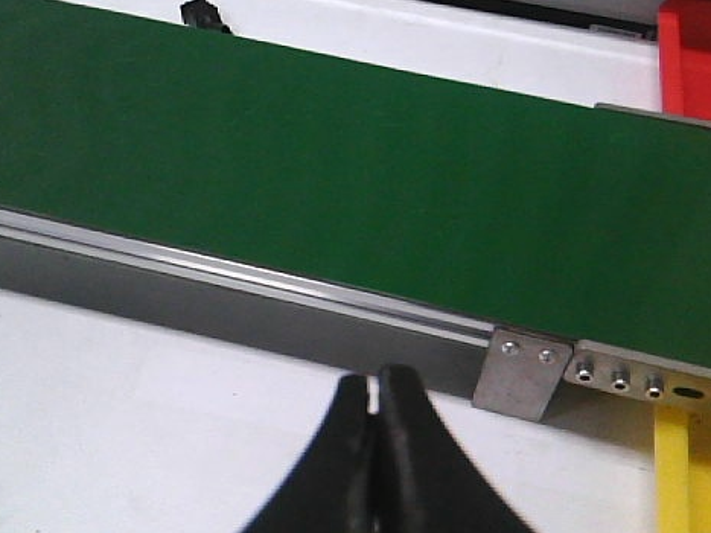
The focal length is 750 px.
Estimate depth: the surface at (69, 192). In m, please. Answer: The surface at (69, 192) sits 0.346 metres from the camera.
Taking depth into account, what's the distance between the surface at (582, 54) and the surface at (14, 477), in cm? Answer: Going straight from the surface at (582, 54) to the surface at (14, 477) covers 44.4 centimetres.
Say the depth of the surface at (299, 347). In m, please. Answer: In this image, the depth of the surface at (299, 347) is roughly 0.373 metres.
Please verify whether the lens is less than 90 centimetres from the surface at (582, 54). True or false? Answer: True.
